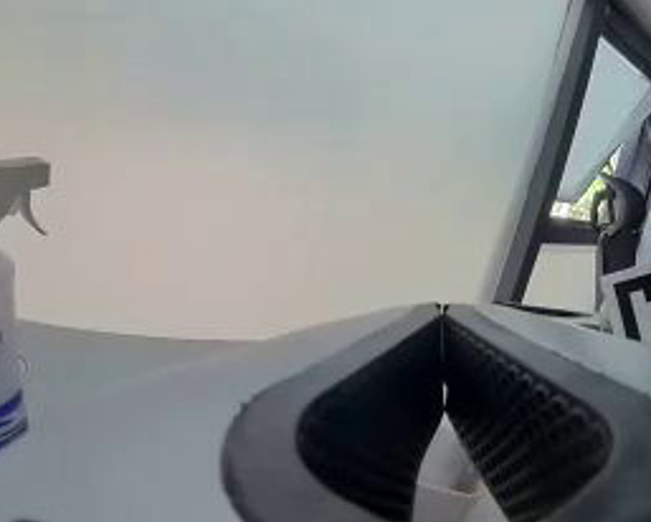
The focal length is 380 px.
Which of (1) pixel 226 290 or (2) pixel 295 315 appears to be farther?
(2) pixel 295 315

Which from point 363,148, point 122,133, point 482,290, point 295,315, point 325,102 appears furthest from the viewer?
point 482,290

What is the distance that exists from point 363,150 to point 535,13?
0.716m

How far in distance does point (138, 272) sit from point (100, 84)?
1.249 feet

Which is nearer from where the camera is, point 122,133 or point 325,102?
point 122,133

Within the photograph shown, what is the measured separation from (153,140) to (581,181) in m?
1.668

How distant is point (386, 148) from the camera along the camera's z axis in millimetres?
911

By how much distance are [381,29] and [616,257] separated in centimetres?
76.4

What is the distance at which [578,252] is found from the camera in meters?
1.344

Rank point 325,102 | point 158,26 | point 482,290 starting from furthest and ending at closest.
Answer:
point 482,290
point 325,102
point 158,26

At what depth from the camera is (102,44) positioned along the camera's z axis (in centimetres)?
62.1

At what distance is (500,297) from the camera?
1193mm

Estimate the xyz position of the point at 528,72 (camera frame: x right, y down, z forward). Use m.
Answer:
(0.611, -0.560, 0.956)

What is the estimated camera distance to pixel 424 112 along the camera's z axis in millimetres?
902

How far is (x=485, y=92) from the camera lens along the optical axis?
3.064ft

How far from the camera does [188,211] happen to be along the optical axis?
0.824 meters

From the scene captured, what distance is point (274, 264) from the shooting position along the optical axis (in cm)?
95.1

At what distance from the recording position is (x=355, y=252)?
39.99 inches

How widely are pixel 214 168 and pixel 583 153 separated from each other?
4.871 feet

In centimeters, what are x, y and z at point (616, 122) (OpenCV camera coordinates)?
(133.5, -56.6, 134.7)

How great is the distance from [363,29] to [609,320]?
0.792 meters

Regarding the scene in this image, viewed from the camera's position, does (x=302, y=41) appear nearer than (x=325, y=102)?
Yes

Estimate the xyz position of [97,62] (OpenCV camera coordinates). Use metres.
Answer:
(-0.442, -0.322, 0.634)
